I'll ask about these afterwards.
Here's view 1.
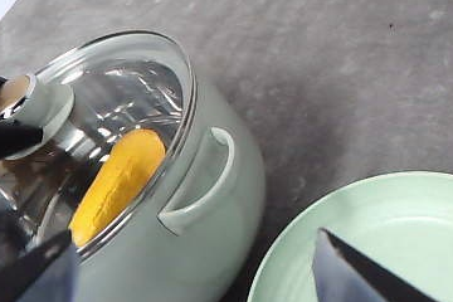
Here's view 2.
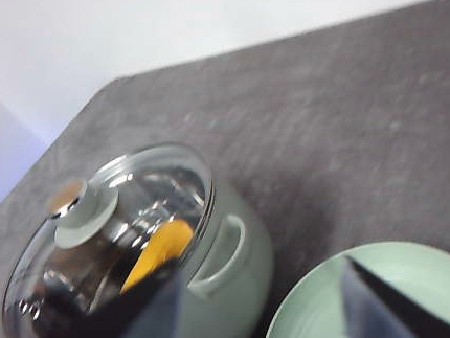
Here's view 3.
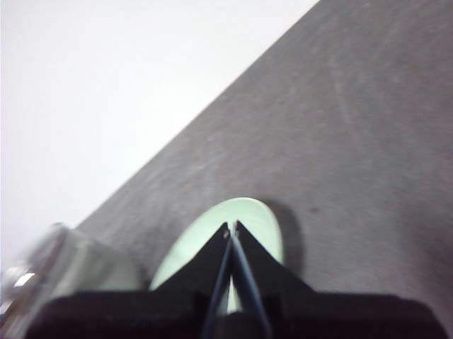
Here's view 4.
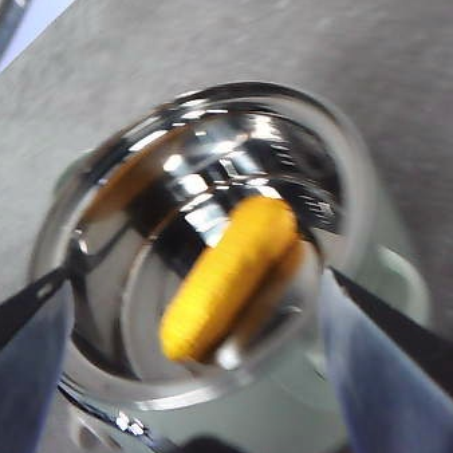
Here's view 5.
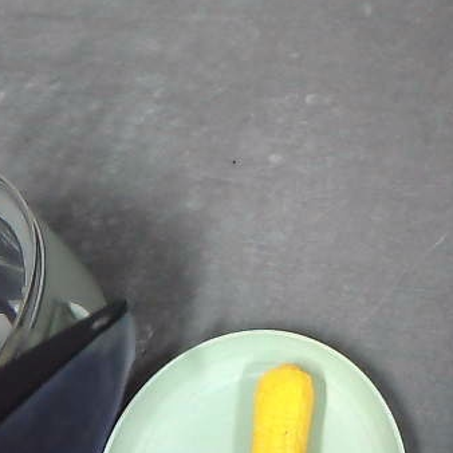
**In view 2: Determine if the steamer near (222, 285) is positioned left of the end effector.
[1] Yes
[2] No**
[1] Yes

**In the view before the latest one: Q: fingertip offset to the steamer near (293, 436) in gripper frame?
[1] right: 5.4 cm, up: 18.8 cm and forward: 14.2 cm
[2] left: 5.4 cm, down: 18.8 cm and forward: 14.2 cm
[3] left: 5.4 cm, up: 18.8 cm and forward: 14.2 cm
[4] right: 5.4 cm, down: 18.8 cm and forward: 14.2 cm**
[4] right: 5.4 cm, down: 18.8 cm and forward: 14.2 cm

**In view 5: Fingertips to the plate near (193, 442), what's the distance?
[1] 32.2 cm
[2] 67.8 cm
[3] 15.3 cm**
[1] 32.2 cm

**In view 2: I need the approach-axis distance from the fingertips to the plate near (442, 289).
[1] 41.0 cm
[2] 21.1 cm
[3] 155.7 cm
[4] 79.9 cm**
[2] 21.1 cm

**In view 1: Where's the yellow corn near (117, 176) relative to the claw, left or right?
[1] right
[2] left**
[2] left

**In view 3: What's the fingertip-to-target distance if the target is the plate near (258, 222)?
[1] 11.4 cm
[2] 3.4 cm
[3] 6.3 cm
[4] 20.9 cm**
[4] 20.9 cm

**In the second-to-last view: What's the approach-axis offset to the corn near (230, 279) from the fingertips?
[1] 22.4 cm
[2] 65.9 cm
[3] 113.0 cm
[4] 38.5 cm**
[1] 22.4 cm

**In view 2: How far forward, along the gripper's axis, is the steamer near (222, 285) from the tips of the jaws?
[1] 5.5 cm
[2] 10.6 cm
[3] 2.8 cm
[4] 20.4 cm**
[4] 20.4 cm

